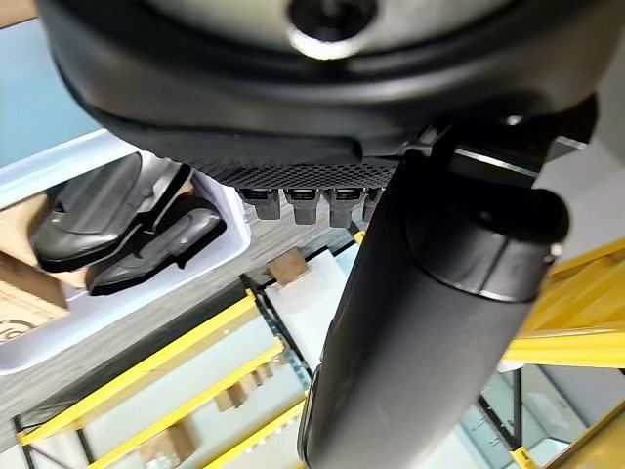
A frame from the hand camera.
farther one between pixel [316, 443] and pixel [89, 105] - Pixel [316, 443].
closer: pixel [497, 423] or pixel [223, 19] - Pixel [223, 19].
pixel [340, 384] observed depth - 7 cm.
